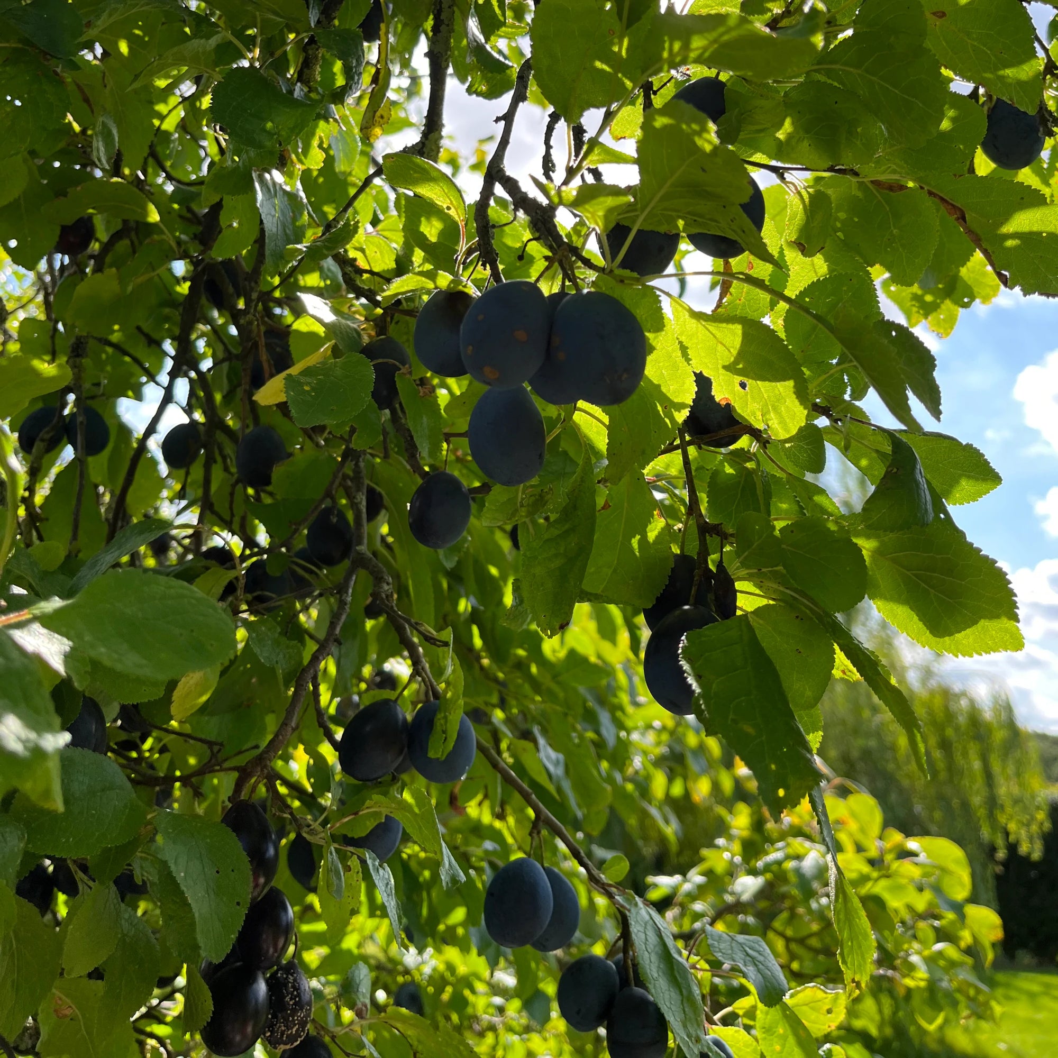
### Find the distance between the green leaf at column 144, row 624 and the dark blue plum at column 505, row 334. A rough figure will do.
around 14 centimetres

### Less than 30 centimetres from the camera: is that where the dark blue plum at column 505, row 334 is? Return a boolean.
false

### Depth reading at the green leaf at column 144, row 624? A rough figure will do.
around 32 centimetres

